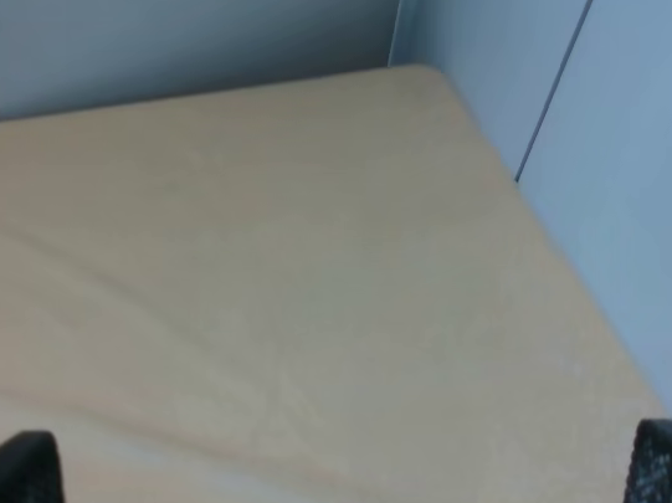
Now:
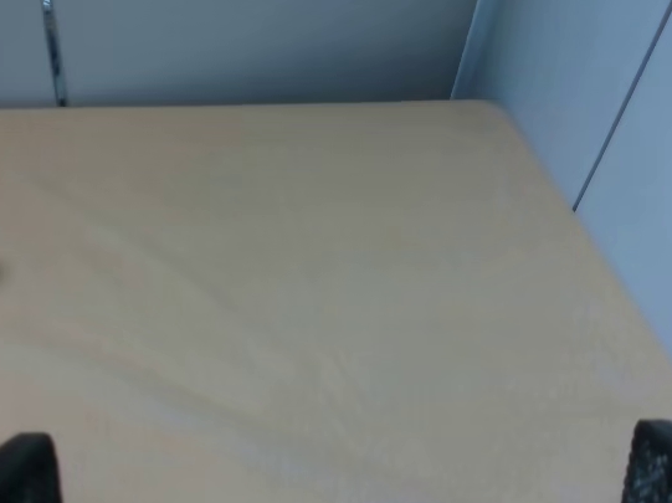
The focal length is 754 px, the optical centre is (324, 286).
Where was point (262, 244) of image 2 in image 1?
[212, 256]
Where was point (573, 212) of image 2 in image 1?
[516, 184]
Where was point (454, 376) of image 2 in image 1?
[409, 377]
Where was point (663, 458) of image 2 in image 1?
on the gripper
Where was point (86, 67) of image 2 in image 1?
[8, 79]
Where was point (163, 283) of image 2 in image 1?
[118, 313]
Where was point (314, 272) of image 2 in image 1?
[266, 282]
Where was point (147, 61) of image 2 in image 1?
[71, 64]
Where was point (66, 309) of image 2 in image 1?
[25, 355]
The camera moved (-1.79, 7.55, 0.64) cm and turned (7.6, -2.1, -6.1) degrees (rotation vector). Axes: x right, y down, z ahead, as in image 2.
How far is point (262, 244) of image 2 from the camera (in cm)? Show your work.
Same point in image 1: (212, 256)
Lens distortion: small
Corrected for the turn = (212, 256) rotated by (-7.6, 2.1, 6.1) degrees = (238, 346)
Shift in y = 346 - 244 = 102 px
Pixels from centre = 346 - 286 = 60 px
Depth = (focal length * move down - pixels from centre * move ahead) / shift = (754 * 7.55 - 60 * 0.64) / 102 = (5692.7 - 38.4) / 102 = 5654.3 / 102 = 55.4 cm
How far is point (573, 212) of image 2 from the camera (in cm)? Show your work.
Same point in image 1: (516, 184)
Lens distortion: small
Corrected for the turn = (516, 184) rotated by (-7.6, 2.1, 6.1) degrees = (549, 306)
Shift in y = 306 - 212 = 94 px
Pixels from centre = 306 - 286 = 20 px
Depth = (focal length * move down - pixels from centre * move ahead) / shift = (754 * 7.55 - 20 * 0.64) / 94 = (5692.7 - 12.8) / 94 = 5679.9 / 94 = 60.4 cm
